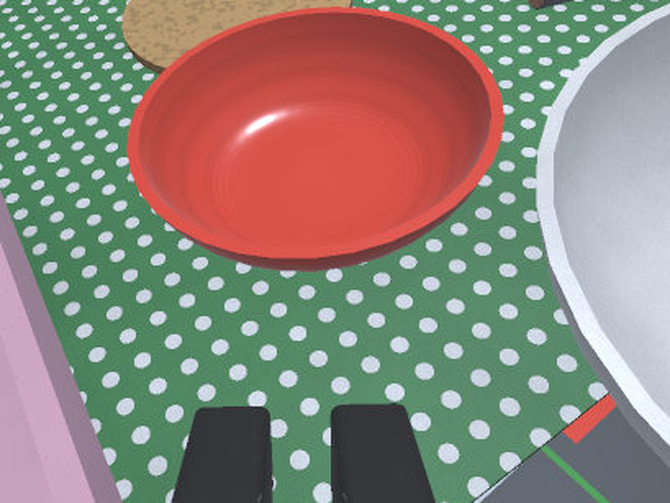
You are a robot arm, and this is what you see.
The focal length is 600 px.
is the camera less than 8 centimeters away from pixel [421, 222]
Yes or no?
No
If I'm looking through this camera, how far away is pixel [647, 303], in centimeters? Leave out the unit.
13.8
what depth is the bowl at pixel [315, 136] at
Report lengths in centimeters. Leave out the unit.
18.4
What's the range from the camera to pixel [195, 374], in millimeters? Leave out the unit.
140
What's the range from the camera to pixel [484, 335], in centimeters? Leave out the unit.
14.3
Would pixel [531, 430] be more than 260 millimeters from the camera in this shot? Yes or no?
No
